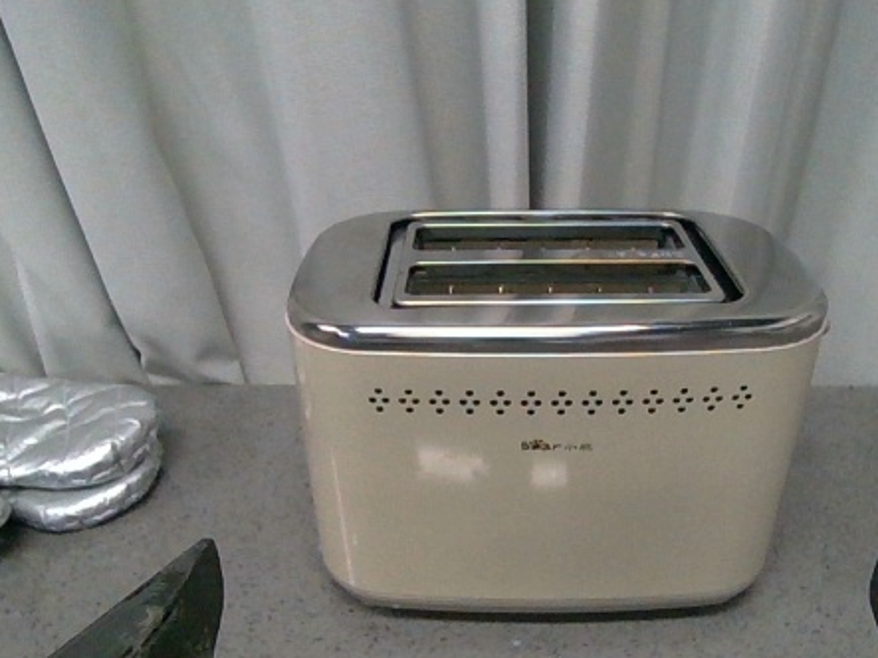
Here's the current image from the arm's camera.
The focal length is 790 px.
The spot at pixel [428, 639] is 0.000 meters above the work surface.
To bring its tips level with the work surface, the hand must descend 0.265 meters.
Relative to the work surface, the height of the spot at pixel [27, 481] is 0.031 meters.
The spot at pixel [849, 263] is 0.098 meters above the work surface.
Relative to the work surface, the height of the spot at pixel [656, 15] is 0.270 meters.
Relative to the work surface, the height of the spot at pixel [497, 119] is 0.209 meters.
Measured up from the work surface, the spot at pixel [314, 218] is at 0.144 meters.
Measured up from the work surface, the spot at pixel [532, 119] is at 0.203 meters.
